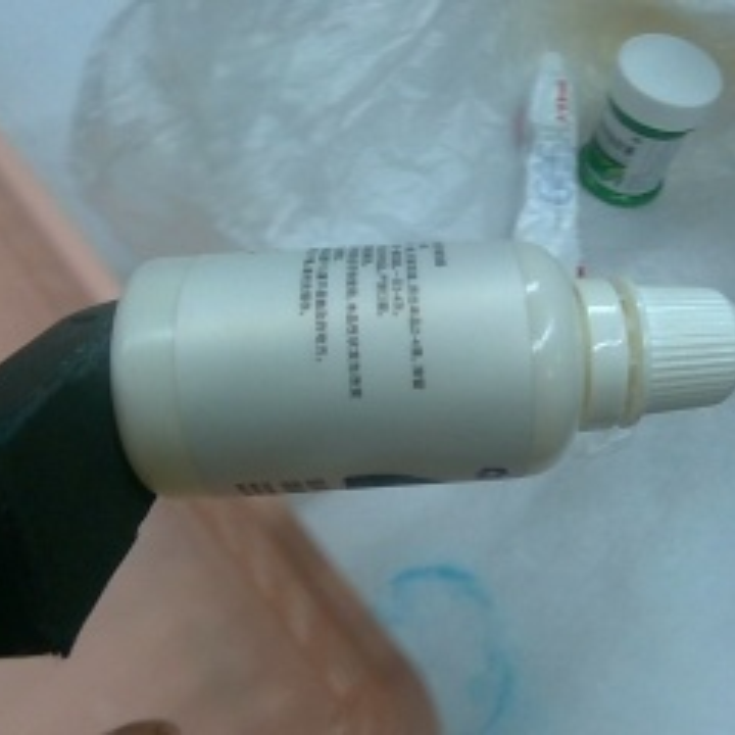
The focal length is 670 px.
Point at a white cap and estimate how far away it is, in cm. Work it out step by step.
Pixel: (669, 78)
Edge pixels: (618, 71), (719, 96)
Apparent size = sqrt((719 - 618)**2 + (96 - 71)**2) = 104 px
Actual size ~ 3.8 cm
Depth = focal length * actual size / apparent size = 670 * 3.8 / 104 = 24.5 cm
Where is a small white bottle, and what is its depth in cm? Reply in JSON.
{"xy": [381, 362], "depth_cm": 6.7}
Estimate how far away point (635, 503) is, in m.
0.219
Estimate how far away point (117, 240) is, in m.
0.236
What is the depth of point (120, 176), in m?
0.249
